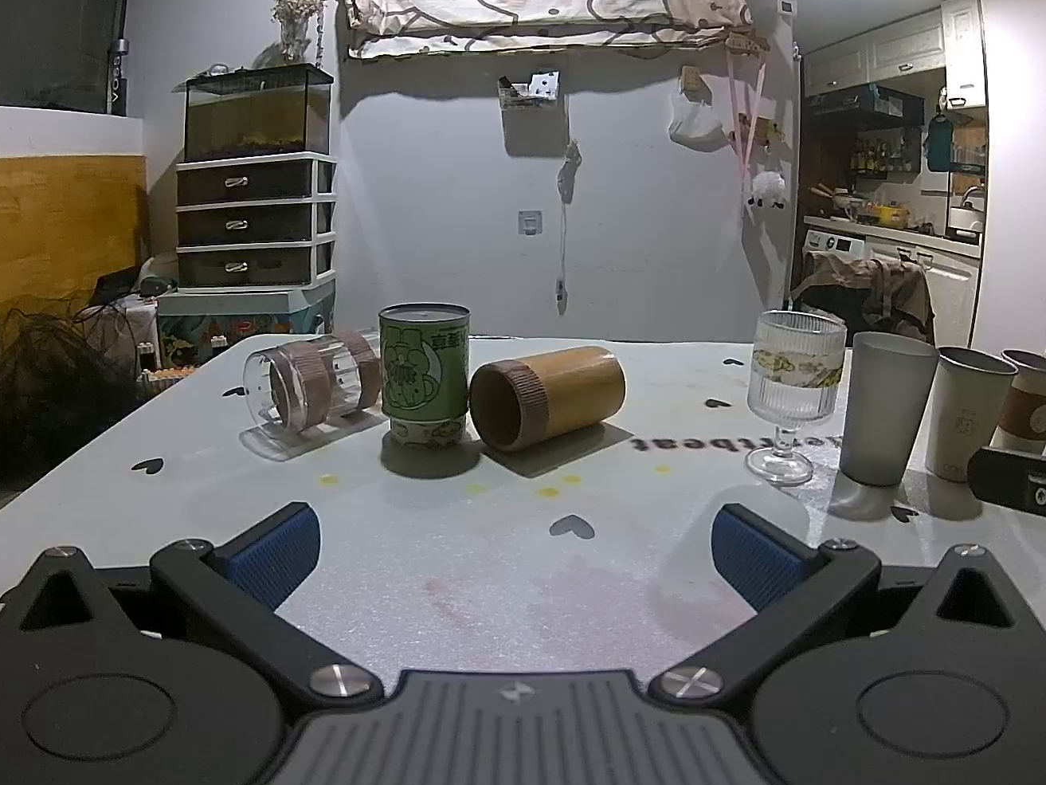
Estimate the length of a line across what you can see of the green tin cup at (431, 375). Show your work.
True size ≈ 6.7 cm
Endpoints: (382, 375), (468, 375)
Size in pixels = 468 - 382 = 86 px
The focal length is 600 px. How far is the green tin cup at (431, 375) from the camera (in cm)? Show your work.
Distance = focal length × true size / size in pixels = 600 × 6.7 / 86 = 46.7 cm
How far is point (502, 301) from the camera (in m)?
1.413
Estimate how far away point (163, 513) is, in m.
0.349
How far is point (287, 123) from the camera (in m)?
1.116
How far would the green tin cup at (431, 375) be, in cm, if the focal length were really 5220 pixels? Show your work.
Distance = focal length × true size / size in pixels = 5220 × 6.7 / 86 = 406.7 cm
